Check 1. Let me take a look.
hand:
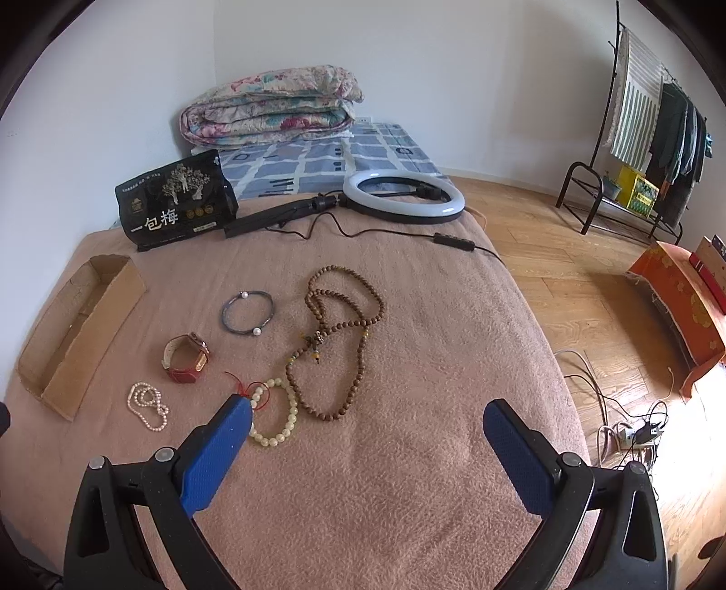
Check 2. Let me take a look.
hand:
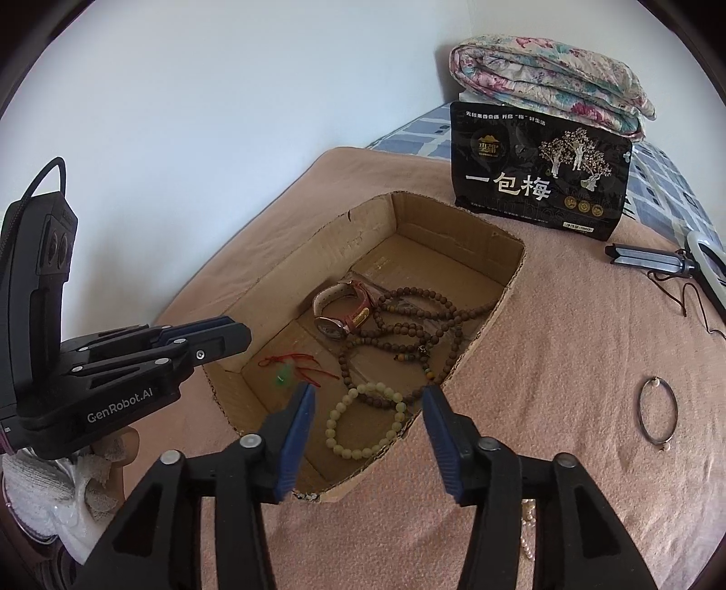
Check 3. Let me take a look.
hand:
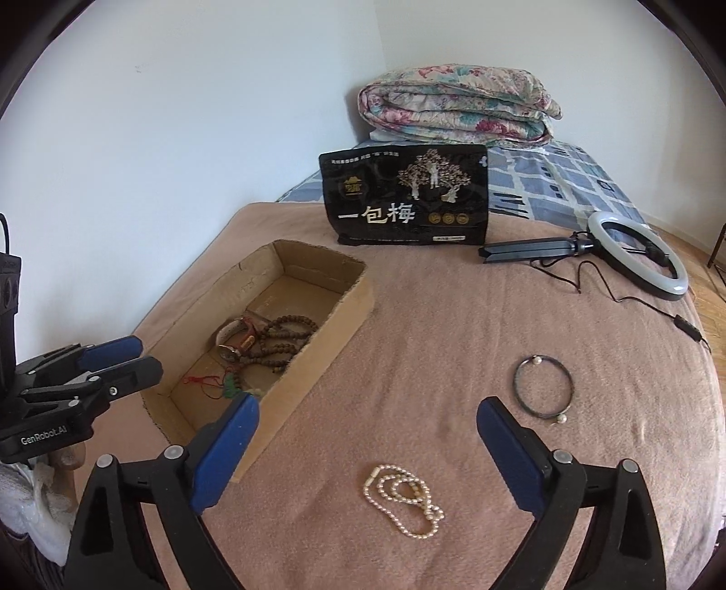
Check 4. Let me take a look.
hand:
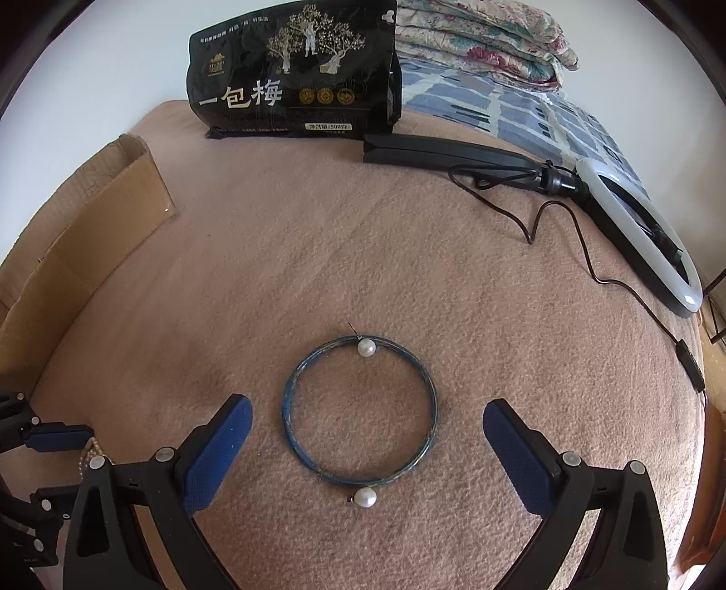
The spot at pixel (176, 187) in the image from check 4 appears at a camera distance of 19.9 centimetres.
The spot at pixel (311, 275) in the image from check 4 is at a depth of 15.2 centimetres.
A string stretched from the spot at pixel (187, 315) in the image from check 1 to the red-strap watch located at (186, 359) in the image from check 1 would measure 7.2 centimetres.
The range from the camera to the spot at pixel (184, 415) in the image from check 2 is 24.1 centimetres.
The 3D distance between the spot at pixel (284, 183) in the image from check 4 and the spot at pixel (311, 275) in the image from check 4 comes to 9.7 centimetres.
